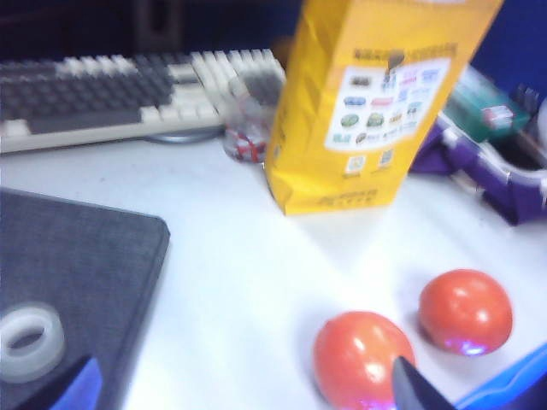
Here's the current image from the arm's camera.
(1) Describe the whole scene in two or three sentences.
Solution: A white tabletop holds two shiny red round objects, a tall yellow package and a dark pad with a white ring on it. A keyboard with light and dark keys sits at the back left, and purple and green items are at the right. Parts of the gripper show along the bottom edge.
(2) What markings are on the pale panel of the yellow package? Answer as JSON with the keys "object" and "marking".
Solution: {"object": "yellow package", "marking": "rows of small multicoloured logos"}
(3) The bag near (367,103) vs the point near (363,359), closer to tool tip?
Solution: The point near (363,359).
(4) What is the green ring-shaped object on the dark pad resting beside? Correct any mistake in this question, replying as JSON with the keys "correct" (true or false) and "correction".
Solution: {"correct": false, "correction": "The ring-shaped object on the dark pad is white, not green."}
